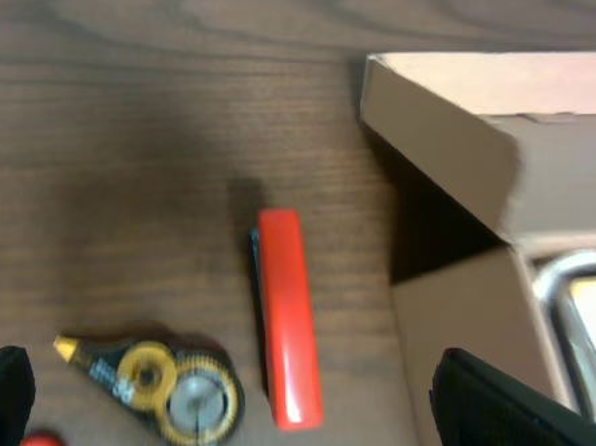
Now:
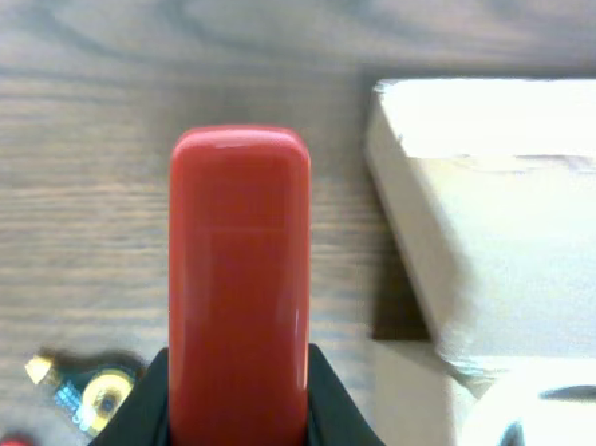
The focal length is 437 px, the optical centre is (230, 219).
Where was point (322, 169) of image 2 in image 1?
[323, 140]
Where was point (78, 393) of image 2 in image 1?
[112, 369]
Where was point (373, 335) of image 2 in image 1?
[390, 282]
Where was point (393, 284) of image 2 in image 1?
[401, 236]
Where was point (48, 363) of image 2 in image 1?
[75, 341]
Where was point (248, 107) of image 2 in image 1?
[249, 88]
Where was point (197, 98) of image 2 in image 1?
[201, 81]
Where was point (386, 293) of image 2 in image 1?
[396, 245]
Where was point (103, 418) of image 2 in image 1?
[142, 392]
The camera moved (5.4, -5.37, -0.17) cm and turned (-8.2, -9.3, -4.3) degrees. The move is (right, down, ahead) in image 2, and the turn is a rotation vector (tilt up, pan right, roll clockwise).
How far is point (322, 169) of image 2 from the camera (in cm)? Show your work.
Match in image 1: (323, 140)
Lens distortion: small
Corrected for the turn = (323, 140) rotated by (8.2, 9.3, 4.3) degrees = (414, 78)
Shift in x = 414 - 322 = 92 px
Pixels from centre = 414 - 230 = 184 px
Depth = (focal length * move right - pixels from centre * move ahead) / shift = (437 * 5.4 - 184 * (-0.17)) / 92 = (2359.8 - (-31.28)) / 92 = 2391.08 / 92 = 26.0 cm
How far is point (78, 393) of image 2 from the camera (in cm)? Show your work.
Match in image 1: (112, 369)
Lens distortion: small
Corrected for the turn = (112, 369) rotated by (8.2, 9.3, 4.3) degrees = (181, 292)
Shift in x = 181 - 78 = 103 px
Pixels from centre = 181 - 230 = -49 px
Depth = (focal length * move right - pixels from centre * move ahead) / shift = (437 * 5.4 - (-49) * (-0.17)) / 103 = (2359.8 - 8.33) / 103 = 2351.47 / 103 = 22.8 cm
